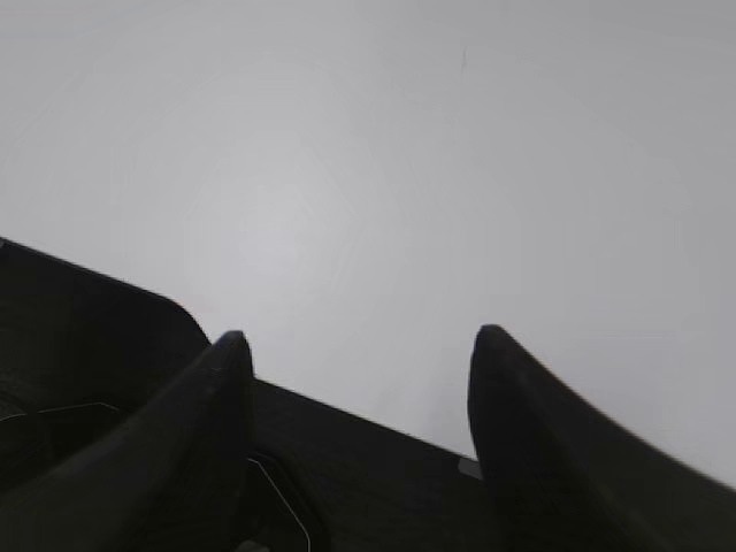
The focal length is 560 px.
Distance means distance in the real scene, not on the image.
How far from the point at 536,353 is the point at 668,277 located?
0.090 m

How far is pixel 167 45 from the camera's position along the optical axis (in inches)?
14.55

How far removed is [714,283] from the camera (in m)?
0.322

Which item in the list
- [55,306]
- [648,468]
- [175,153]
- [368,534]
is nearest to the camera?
[648,468]

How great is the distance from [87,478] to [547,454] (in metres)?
0.060

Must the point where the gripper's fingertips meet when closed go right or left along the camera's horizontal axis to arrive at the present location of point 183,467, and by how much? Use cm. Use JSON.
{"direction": "left", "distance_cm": 2.5}

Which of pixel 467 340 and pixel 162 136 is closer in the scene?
pixel 467 340

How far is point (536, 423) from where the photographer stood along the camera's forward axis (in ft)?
0.274

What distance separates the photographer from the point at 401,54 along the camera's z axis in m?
0.369

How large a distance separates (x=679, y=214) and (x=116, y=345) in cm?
96.8

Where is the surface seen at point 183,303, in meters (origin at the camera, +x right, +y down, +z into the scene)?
(-0.104, 0.027, 0.316)

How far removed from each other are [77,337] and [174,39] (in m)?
0.835

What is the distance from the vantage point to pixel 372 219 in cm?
33.3

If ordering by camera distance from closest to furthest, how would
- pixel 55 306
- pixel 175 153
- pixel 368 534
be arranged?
pixel 175 153, pixel 368 534, pixel 55 306

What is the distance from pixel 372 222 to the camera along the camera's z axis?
33.2 cm

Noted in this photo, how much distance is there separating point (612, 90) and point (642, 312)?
0.474ft

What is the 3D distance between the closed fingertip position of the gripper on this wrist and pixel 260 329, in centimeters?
20.0

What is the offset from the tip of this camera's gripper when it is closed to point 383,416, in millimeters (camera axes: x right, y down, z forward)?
(8, 60, 176)

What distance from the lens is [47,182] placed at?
1.110 feet

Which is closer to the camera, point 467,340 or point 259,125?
point 467,340

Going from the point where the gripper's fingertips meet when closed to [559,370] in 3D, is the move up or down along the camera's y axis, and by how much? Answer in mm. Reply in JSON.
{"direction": "down", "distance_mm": 37}

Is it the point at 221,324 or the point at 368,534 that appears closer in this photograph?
the point at 221,324

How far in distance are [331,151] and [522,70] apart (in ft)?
0.445

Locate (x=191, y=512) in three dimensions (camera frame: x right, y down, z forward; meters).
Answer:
(-0.026, 0.037, 0.082)

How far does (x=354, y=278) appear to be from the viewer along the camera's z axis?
0.321 m

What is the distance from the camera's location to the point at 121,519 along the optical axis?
0.061 m

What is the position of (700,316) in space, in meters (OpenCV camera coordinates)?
(0.183, 0.034, 0.315)
